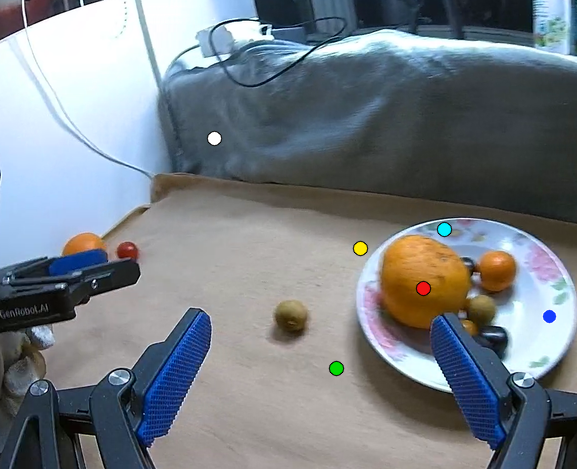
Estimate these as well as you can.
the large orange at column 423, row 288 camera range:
0.189 meters
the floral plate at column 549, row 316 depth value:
0.168 meters
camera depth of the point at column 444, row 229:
0.272 meters
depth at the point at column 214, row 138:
0.475 meters
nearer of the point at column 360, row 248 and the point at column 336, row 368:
The point at column 336, row 368
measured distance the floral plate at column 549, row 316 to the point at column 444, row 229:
0.132 meters
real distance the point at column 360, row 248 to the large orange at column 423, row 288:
0.131 meters
